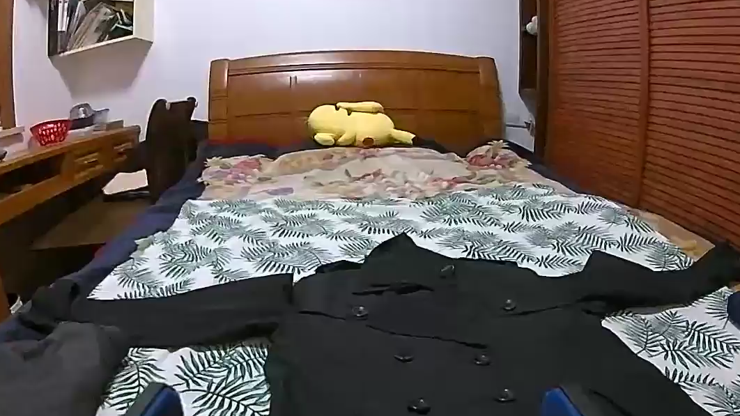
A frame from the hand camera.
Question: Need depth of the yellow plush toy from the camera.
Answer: ~72.1 in.

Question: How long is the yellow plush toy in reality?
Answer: ~15.8 in.

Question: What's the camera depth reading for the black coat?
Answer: ~16.2 in.

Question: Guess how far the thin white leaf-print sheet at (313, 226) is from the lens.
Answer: ~40.7 in.

